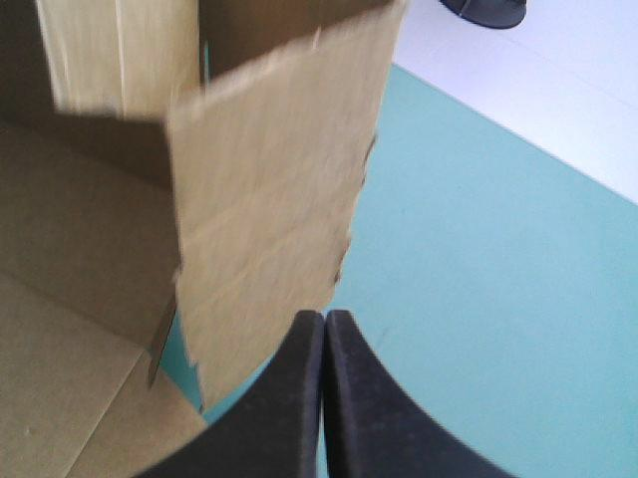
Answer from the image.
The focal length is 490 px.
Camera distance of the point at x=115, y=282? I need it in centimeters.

42.3

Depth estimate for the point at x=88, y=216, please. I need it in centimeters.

44.8

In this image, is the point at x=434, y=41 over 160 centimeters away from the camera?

yes

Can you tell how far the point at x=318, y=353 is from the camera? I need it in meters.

0.097

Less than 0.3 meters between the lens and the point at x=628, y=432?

no

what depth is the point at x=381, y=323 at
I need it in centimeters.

47.5

